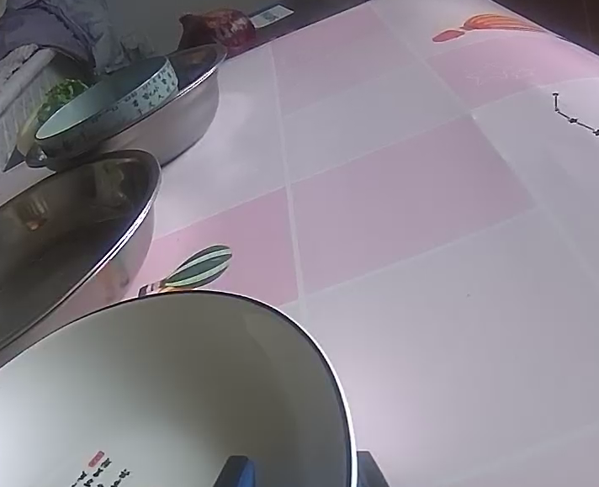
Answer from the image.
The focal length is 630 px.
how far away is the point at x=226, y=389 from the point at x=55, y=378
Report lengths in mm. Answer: 66
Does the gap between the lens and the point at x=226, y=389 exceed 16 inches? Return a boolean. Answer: false
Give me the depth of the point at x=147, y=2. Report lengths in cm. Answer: 187.5
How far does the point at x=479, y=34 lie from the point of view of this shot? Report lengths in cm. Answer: 41.3
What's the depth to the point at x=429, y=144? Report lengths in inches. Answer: 12.2
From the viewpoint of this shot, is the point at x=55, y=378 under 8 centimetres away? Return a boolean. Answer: false
